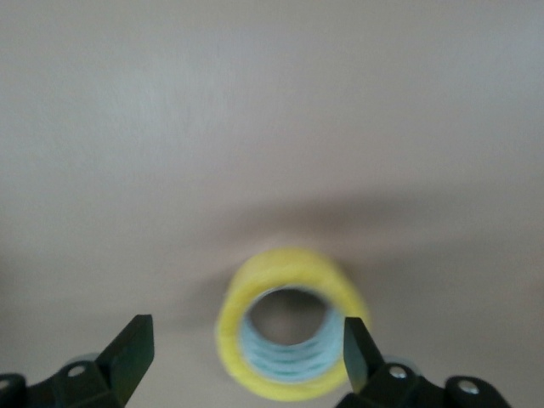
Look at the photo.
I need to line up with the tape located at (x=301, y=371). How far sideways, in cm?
right by 3 cm

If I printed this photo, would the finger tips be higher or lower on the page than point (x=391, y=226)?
lower

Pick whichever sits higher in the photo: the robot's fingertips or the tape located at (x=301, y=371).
the robot's fingertips

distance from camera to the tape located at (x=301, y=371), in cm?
25 cm

